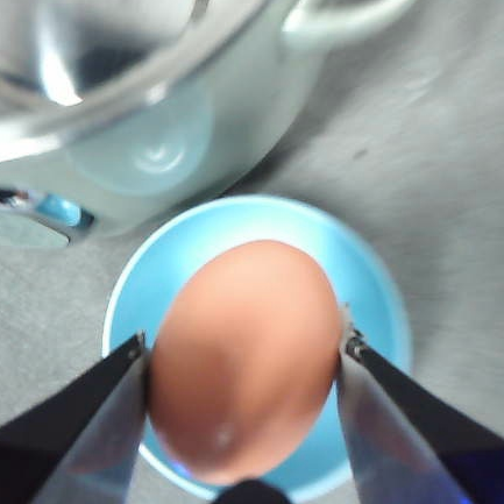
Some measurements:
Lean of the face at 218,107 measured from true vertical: 4 deg
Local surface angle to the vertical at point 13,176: 9 deg
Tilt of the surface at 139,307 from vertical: 24 deg
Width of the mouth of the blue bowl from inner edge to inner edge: 0.11 metres
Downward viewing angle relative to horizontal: 82 deg
